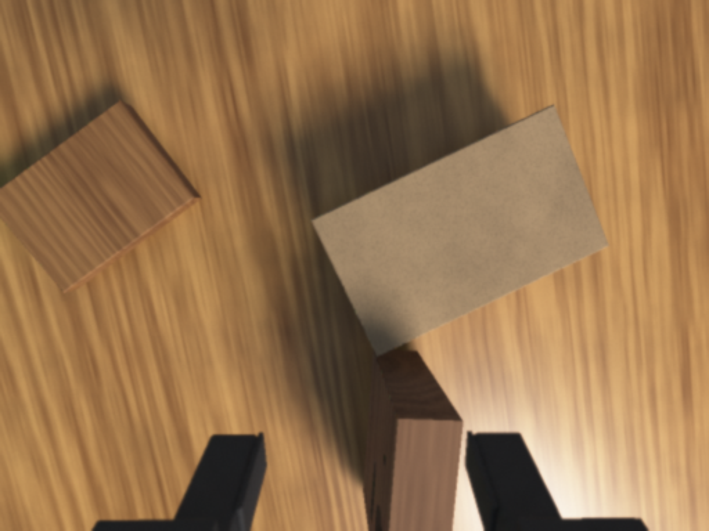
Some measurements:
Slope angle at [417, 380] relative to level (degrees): 90
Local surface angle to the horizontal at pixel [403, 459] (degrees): 0
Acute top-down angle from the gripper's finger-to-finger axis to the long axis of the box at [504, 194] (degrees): 24
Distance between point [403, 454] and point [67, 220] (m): 0.231
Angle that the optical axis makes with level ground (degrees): 82
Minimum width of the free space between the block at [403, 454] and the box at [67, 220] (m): 0.150
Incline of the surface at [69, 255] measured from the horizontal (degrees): 0
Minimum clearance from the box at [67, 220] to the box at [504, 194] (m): 0.071
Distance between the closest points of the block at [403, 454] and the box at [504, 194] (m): 0.014
